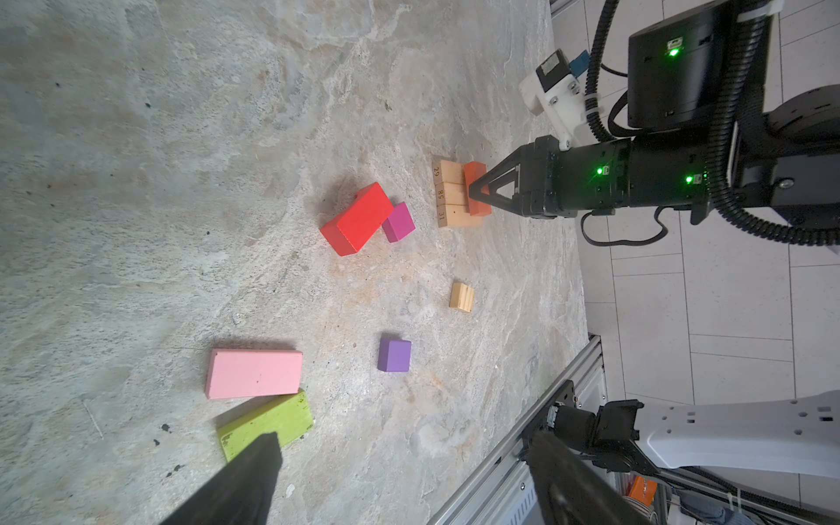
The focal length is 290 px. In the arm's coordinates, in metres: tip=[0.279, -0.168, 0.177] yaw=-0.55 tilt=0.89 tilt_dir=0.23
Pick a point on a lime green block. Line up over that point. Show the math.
Lime green block: at (284, 416)
Going straight down, the gripper lands at: (259, 376)
Gap right in the image ≈ 0.020 m
Gap up in the image ≈ -0.030 m
Image right, in the arm's axes = (cos(yaw), sin(yaw)) = (cos(-0.55), sin(-0.55)) = (0.853, -0.523)
Image up, in the arm's axes = (-sin(yaw), cos(yaw)) = (0.523, 0.853)
Move = gap right × image right + gap up × image up = 0.020 × (0.853, -0.523) + (-0.030) × (0.523, 0.853) = (0.001, -0.036) m
New position = tip + move = (0.279, -0.168) + (0.001, -0.036) = (0.280, -0.204) m
Length of the move = √(0.001² + (-0.036)²) = 0.036 m
Lined up before the move (within 0.02 m)? 0.036 ≥ 0.02, so no
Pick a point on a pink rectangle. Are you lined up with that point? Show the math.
Pink rectangle: at (246, 372)
Going straight down, the gripper lands at: (259, 376)
Gap right in the image ≈ -0.008 m
Gap up in the image ≈ 0.004 m
Image right, in the arm's axes = (cos(yaw), sin(yaw)) = (cos(-0.55), sin(-0.55)) = (0.853, -0.523)
Image up, in the arm's axes = (-sin(yaw), cos(yaw)) = (0.523, 0.853)
Move = gap right × image right + gap up × image up = -0.008 × (0.853, -0.523) + 0.004 × (0.523, 0.853) = (-0.005, 0.008) m
New position = tip + move = (0.279, -0.168) + (-0.005, 0.008) = (0.274, -0.160) m
Length of the move = √((-0.005)² + 0.008²) = 0.009 m
Lined up (within 0.02 m)? 0.009 < 0.02, so yes
